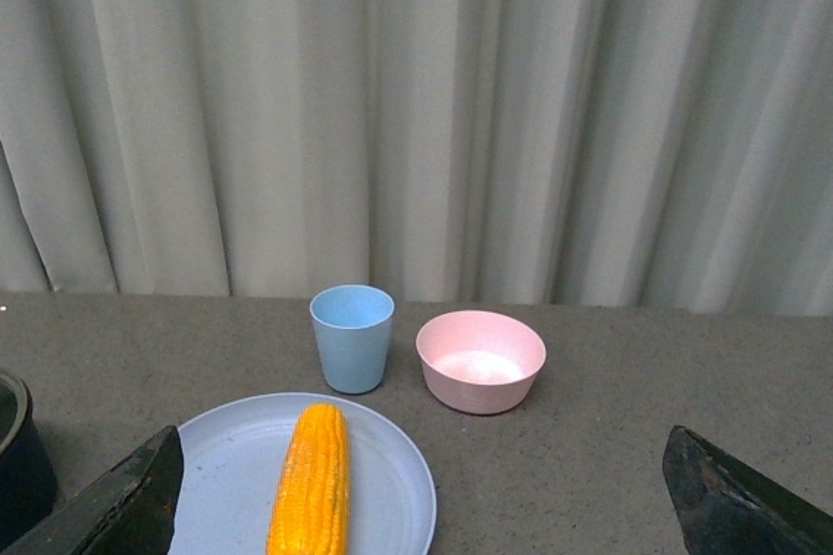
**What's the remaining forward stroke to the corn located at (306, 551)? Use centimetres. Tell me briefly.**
15.6 cm.

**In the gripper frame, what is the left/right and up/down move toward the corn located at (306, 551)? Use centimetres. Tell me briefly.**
You'd move 4.3 cm to the left and 23.4 cm down.

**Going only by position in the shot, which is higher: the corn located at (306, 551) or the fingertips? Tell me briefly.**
In the shot, the fingertips appear higher than the corn located at (306, 551).

